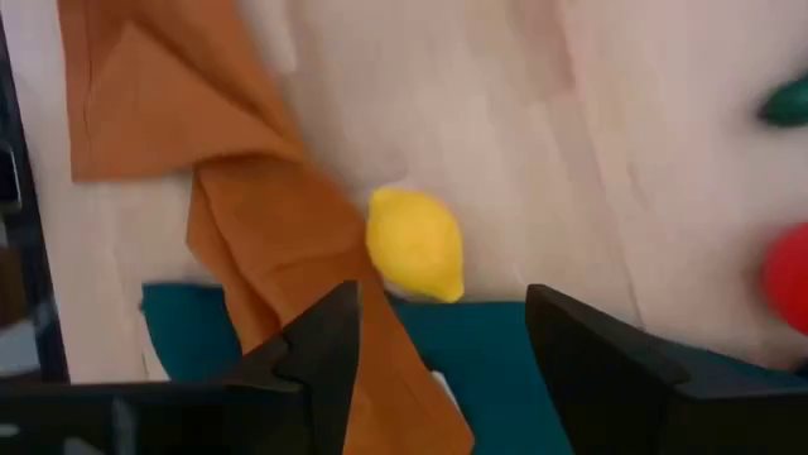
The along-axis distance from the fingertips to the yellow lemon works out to 71 millimetres.
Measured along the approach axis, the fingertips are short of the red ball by 58 millimetres.
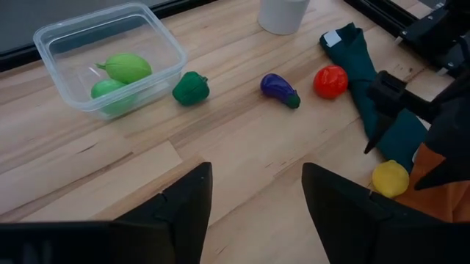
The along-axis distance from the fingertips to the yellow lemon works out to 183 millimetres.
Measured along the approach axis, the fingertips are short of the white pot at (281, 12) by 412 millimetres.
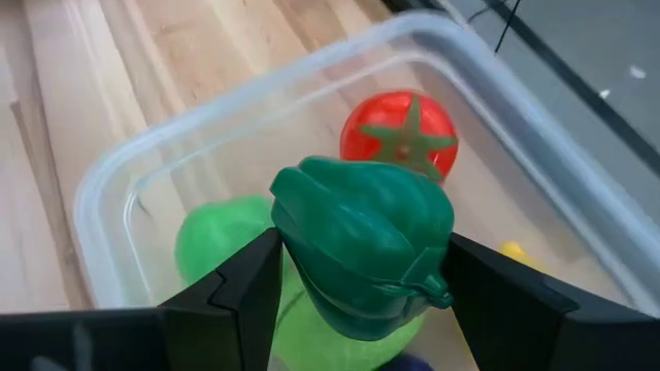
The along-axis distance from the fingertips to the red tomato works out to 49 millimetres.
